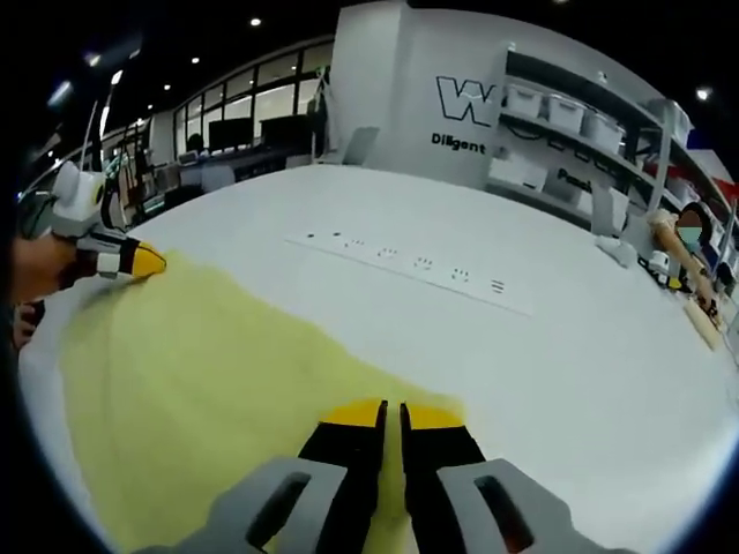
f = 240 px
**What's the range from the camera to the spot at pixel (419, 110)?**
1.89 meters

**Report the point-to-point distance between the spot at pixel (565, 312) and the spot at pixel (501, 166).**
1.68 meters

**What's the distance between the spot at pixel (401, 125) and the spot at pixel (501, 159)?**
1.14 meters

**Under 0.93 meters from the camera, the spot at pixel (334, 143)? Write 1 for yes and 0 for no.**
0

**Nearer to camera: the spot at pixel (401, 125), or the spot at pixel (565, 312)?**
The spot at pixel (565, 312)

